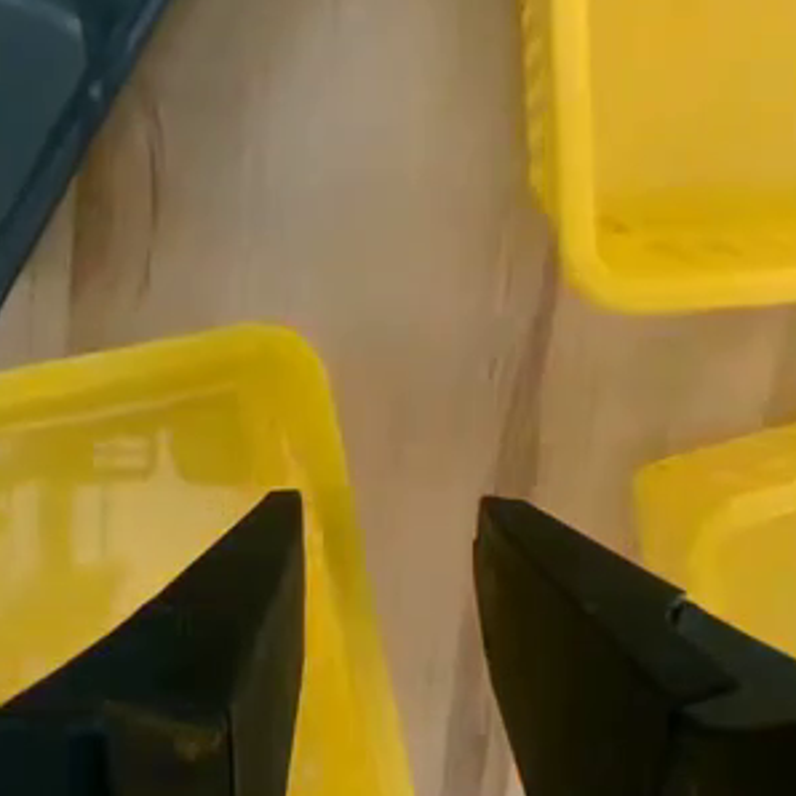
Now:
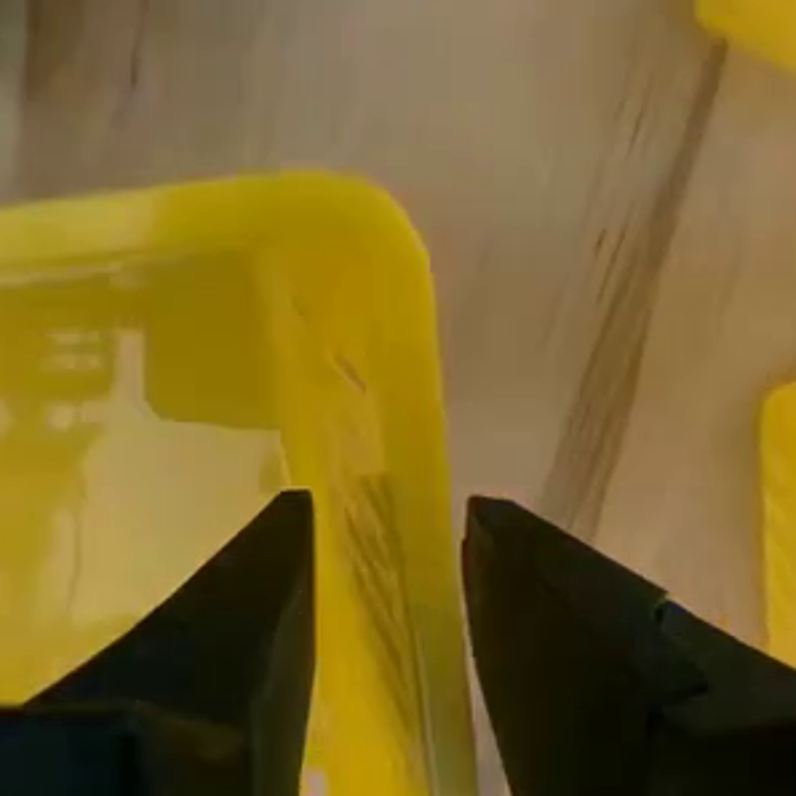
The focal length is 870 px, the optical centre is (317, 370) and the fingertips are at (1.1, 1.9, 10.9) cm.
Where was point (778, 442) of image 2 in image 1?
[647, 506]
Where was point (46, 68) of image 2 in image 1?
[87, 268]
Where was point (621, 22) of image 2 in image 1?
[485, 213]
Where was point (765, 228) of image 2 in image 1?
[616, 350]
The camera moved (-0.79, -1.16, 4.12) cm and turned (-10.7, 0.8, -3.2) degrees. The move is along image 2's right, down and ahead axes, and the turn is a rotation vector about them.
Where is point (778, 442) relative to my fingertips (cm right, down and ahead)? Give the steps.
Same point in image 1: (647, 506)
Lens distortion: small
Corrected for the turn = (647, 506) rotated by (10.7, -0.8, 3.2) degrees = (625, 360)
Shift in x = 625 − 778 = -153 px
Pixels from centre = 625 − 317 = 308 px
Depth = (focal length × move right − pixels from centre × move ahead) / shift = (870 × (-0.79) − 308 × 4.12) / (-153) = (-687.3 − 1268.96) / (-153) = -1956.26 / (-153) = 12.8 cm
Right of the camera = (x − centre x) × depth / focal length = (778 − 317) × 12.8 / 870 = 6.8 cm
Down from the camera = (y − centre y) × depth / focal length = (442 − 370) × 12.8 / 870 = 1.1 cm
From the fingertips = (right, down, depth) − fingertips = (6.8, 1.1, 12.8) − (1.1, 1.9, 10.9) = (5.7, -0.8, 1.9) cm
If I closed now, would that point be between the fingertips? no
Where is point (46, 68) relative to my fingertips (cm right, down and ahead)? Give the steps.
Same point in image 1: (87, 268)
Lens distortion: small
Corrected for the turn = (87, 268) rotated by (10.7, -0.8, 3.2) degrees = (75, 83)
Shift in x = 75 − 46 = 29 px
Pixels from centre = 75 − 317 = -242 px
Depth = (focal length × move right − pixels from centre × move ahead) / shift = (870 × (-0.79) − (-242) × 4.12) / 29 = (-687.3 − (-997.04)) / 29 = 309.74 / 29 = 10.7 cm
Right of the camera = (x − centre x) × depth / focal length = (46 − 317) × 10.7 / 870 = -3.3 cm
Down from the camera = (y − centre y) × depth / focal length = (68 − 370) × 10.7 / 870 = -3.7 cm
From the fingertips = (right, down, depth) − fingertips = (-3.3, -3.7, 10.7) − (1.1, 1.9, 10.9) = (-4.4, -5.6, -0.2) cm
If I closed now, would that point be between the fingertips? no
